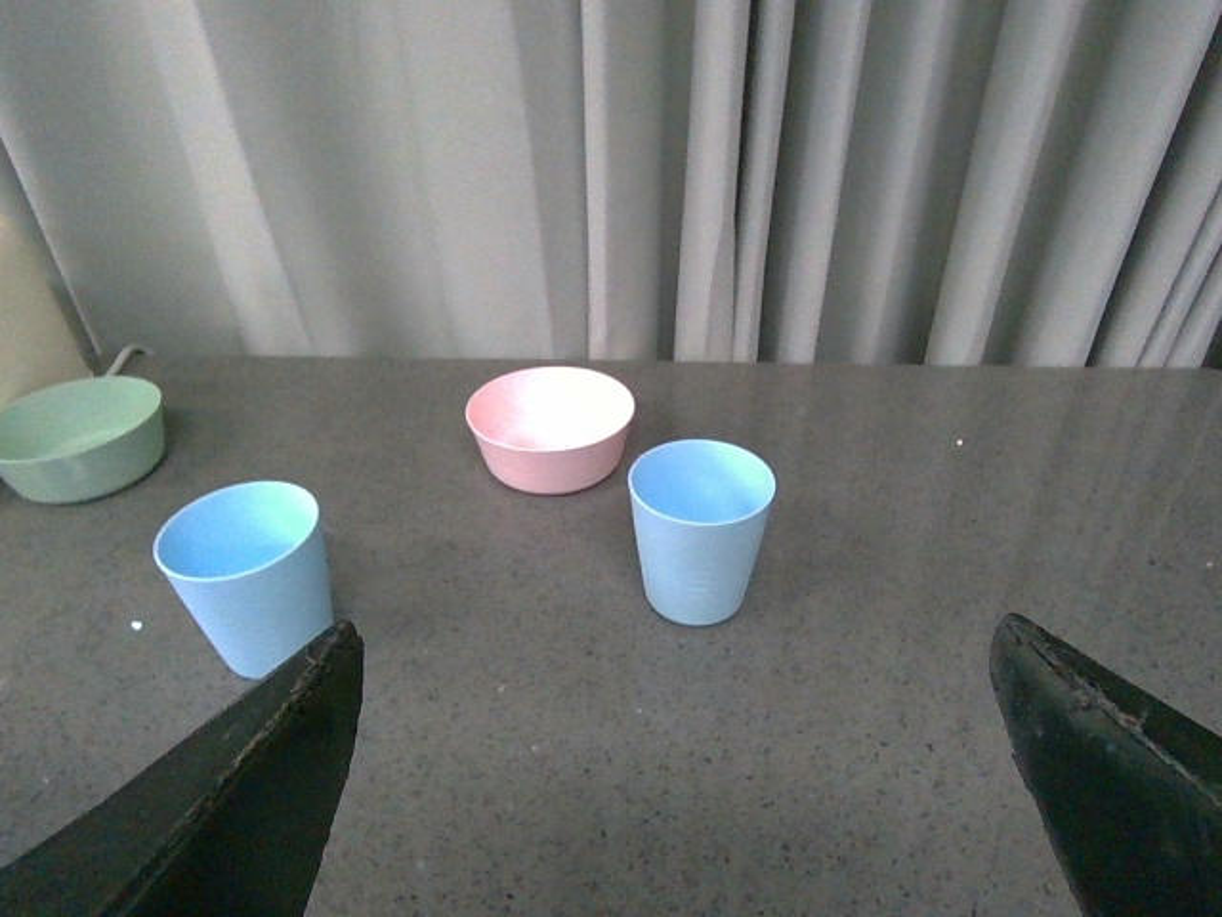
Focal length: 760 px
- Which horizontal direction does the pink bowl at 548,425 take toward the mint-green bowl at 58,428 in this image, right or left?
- left
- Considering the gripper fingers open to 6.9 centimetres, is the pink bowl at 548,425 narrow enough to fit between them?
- no
